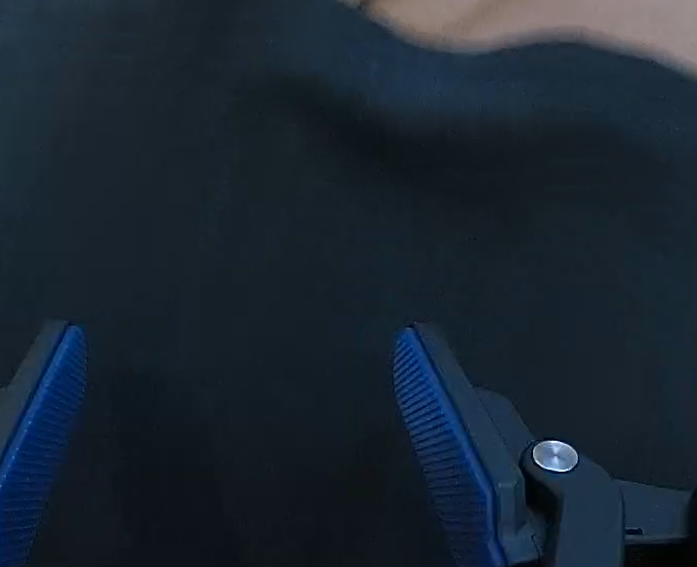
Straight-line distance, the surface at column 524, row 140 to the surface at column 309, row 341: 7 centimetres.
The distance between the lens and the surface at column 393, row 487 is 13 centimetres.
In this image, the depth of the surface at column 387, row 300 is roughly 14 centimetres.
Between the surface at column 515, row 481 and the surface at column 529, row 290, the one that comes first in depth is the surface at column 515, row 481.
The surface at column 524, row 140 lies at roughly 15 centimetres from the camera.
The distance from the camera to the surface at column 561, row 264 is 14 centimetres.
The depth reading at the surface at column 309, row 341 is 14 centimetres.
